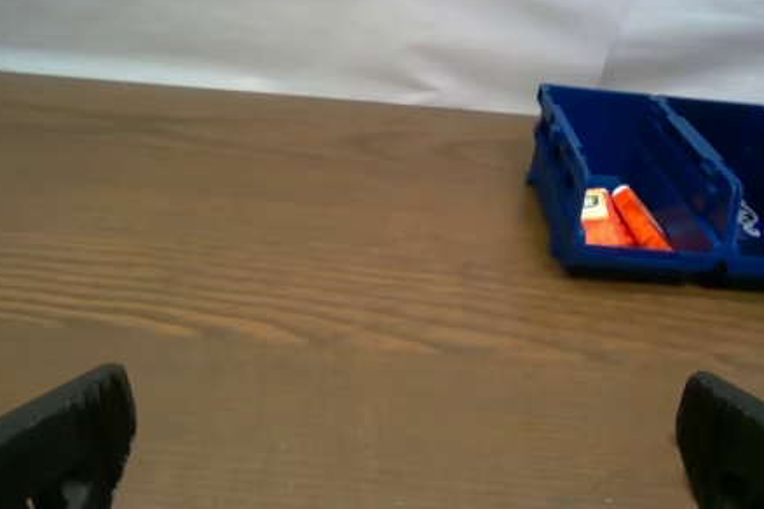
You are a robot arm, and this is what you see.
I need to know whether the tray located at (721, 213) is less than 40 cm from the hand's fingertips. True or false?
true
